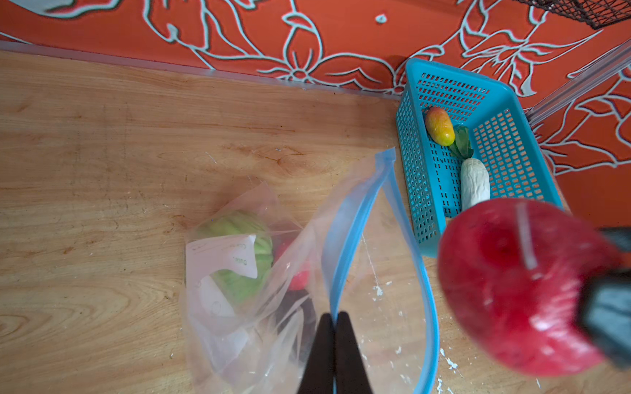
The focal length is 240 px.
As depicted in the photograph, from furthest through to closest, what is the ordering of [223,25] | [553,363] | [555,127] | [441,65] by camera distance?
1. [555,127]
2. [441,65]
3. [223,25]
4. [553,363]

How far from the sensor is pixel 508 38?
445 mm

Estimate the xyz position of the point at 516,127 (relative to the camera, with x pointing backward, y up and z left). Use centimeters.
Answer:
(-44.4, 12.8, -39.5)

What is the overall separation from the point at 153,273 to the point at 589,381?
2.332 feet

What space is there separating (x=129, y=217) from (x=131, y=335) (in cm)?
13.0

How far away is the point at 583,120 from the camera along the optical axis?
0.57 m

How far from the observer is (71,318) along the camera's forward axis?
0.29 meters

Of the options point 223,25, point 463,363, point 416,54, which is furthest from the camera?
point 416,54

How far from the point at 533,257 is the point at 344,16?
0.44 metres

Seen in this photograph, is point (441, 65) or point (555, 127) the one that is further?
point (555, 127)

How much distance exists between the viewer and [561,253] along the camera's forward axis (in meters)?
0.07

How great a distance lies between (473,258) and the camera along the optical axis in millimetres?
90

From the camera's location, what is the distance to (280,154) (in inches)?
16.32

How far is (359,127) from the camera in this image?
0.48 m

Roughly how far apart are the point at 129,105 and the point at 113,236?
188 millimetres

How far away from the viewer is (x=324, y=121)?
18.13 inches

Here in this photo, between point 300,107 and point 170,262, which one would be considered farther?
point 300,107

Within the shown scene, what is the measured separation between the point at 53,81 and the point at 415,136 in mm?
542

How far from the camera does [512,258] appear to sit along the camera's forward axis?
8.0cm

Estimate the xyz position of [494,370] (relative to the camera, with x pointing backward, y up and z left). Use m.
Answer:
(-0.370, -0.253, -0.280)

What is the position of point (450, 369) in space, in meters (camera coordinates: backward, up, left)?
(-0.356, -0.239, -0.200)

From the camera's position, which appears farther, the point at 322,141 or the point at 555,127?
the point at 555,127

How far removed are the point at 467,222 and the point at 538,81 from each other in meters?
0.74
